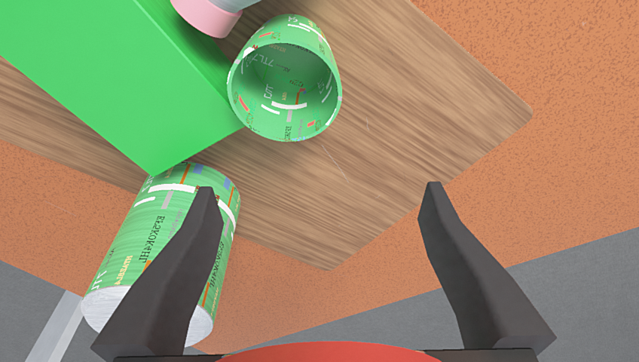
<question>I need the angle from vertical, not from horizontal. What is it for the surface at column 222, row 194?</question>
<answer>Approximately 0 deg.</answer>
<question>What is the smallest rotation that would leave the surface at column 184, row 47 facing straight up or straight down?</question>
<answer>Approximately 90 deg.</answer>
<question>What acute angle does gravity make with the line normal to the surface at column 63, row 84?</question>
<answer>Approximately 0 deg.</answer>
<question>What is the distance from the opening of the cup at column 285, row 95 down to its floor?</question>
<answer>Approximately 1.6 inches.</answer>
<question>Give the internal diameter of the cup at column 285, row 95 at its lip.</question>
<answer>Approximately 2.0 inches.</answer>
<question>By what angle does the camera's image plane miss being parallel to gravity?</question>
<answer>Approximately 47 deg.</answer>
